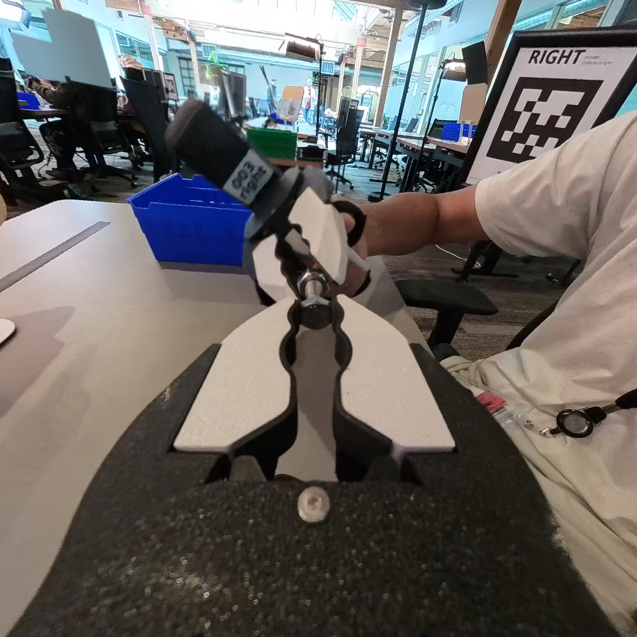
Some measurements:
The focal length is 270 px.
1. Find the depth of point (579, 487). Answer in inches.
11.4 inches
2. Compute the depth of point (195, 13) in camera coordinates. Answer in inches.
192.4 inches
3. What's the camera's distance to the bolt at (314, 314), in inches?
4.9 inches
